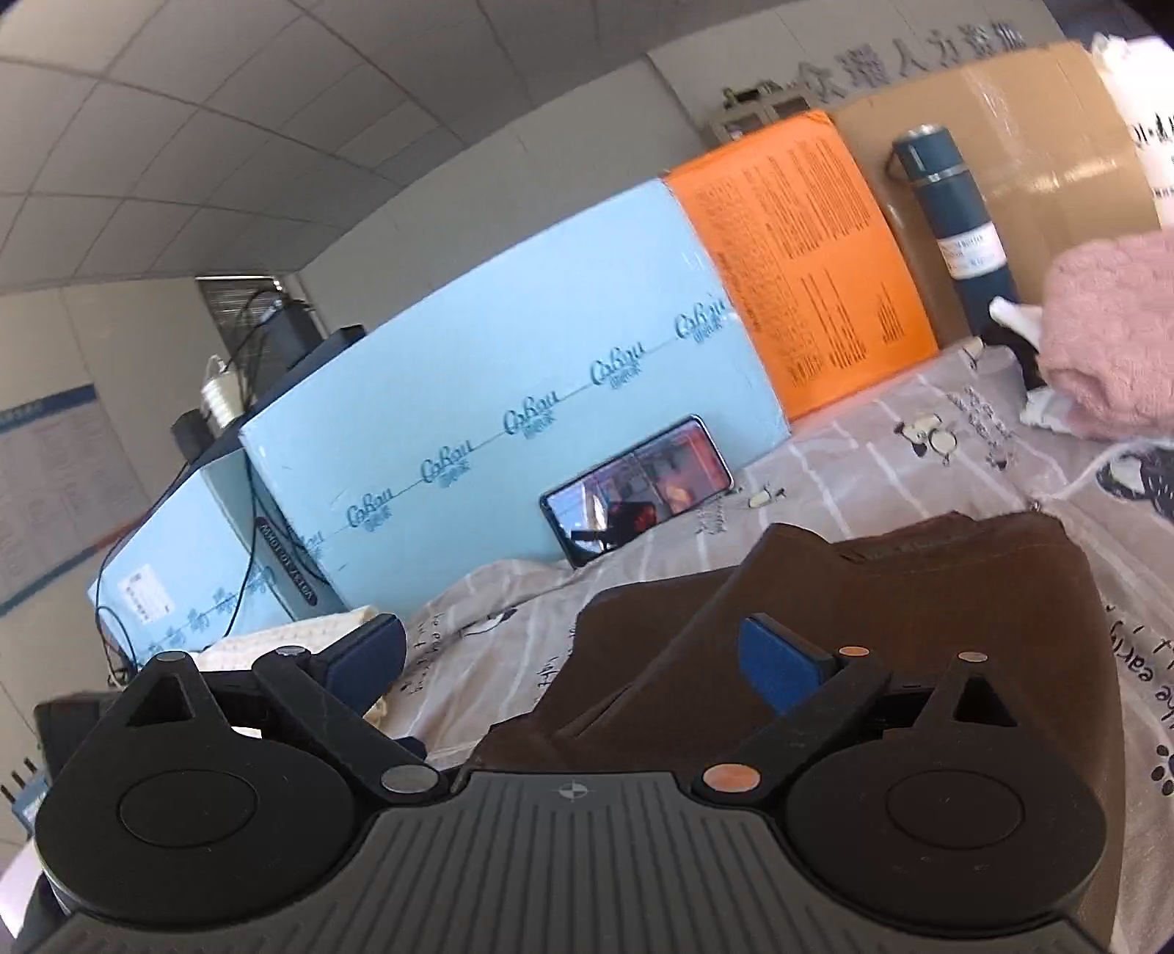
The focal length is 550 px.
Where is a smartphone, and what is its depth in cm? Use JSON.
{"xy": [662, 478], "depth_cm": 46.9}
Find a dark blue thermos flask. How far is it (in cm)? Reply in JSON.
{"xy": [943, 183], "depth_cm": 35.0}
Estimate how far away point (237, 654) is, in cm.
42.5
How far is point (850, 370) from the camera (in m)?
0.501
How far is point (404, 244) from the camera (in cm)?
385.3
